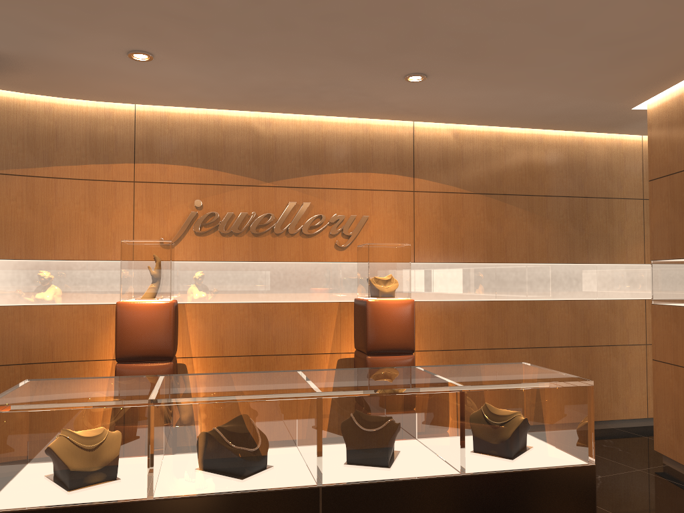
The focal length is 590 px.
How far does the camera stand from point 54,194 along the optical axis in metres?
5.37

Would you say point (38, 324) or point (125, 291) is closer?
point (125, 291)

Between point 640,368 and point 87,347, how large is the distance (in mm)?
5883

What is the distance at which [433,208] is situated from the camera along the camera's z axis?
246 inches

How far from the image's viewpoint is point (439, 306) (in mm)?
6219

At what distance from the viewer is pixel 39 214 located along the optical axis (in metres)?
5.31

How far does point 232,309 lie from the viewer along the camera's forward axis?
18.9 ft

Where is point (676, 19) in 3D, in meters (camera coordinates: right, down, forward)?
(2.10, -1.49, 3.72)

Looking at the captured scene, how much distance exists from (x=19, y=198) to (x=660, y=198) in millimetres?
5735

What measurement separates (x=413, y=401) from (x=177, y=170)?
398cm

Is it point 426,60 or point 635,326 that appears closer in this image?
point 426,60

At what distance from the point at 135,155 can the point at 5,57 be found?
1440 millimetres

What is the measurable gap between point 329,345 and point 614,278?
336 cm

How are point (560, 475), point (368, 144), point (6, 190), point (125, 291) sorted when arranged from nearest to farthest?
point (560, 475)
point (125, 291)
point (6, 190)
point (368, 144)

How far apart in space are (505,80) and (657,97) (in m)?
1.64

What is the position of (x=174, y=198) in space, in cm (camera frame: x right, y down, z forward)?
(-161, -56, 566)

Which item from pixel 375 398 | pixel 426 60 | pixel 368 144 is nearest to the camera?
pixel 375 398

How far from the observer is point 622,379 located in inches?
263

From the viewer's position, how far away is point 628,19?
12.2 ft

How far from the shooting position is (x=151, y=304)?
481cm

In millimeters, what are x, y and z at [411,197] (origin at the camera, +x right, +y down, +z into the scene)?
(723, -618, 6197)

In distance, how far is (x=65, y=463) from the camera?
7.13ft

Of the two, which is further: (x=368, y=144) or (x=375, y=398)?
(x=368, y=144)
